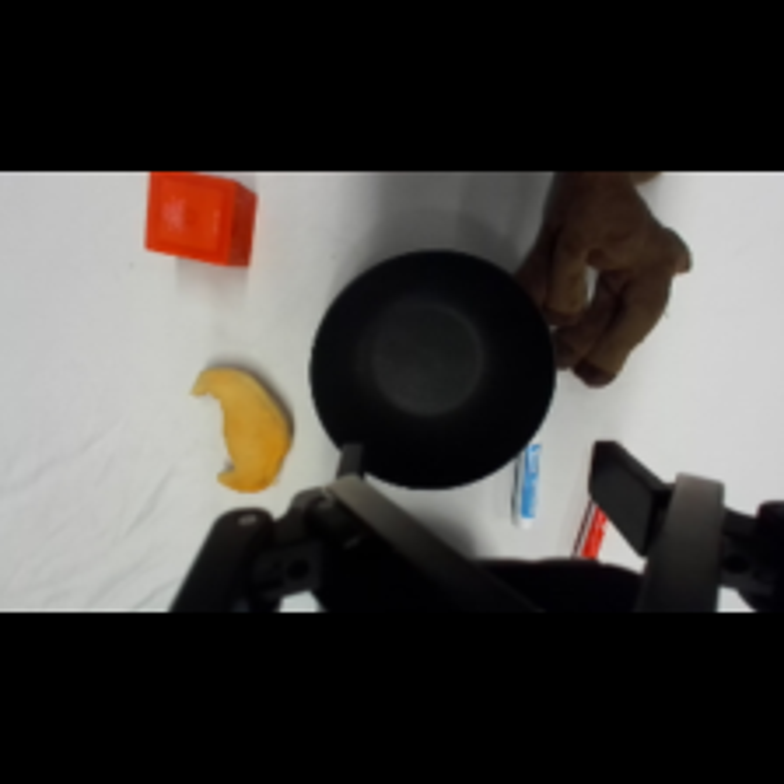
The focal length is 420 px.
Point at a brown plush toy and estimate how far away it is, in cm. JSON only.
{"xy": [603, 281], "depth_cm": 33.2}
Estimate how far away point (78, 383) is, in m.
0.357
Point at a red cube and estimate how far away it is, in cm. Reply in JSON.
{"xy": [201, 218], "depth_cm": 28.3}
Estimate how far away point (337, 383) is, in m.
0.326
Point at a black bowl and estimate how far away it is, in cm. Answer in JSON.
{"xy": [435, 369], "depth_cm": 35.7}
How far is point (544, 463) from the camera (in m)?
0.384
